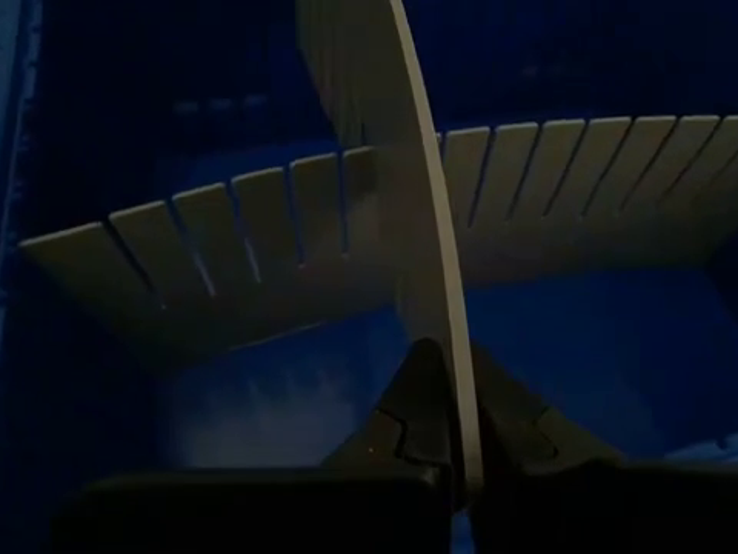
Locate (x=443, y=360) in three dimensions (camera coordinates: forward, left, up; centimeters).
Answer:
(8.9, -1.4, -1.5)

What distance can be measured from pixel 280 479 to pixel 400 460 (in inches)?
1.06

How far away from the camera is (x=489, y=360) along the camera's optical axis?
9.0cm

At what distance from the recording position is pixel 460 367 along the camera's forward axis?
7.9 cm

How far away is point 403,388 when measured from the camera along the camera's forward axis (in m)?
0.079

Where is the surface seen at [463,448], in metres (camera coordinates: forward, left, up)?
(0.074, -0.014, -0.026)

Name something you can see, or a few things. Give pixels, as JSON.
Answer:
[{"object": "slotted panel", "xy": [242, 231]}]

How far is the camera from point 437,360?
90mm

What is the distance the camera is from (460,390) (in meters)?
0.077

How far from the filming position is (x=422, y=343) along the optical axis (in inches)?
3.91

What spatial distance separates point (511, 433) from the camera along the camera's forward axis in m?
0.066

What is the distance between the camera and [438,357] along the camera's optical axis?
3.58 inches
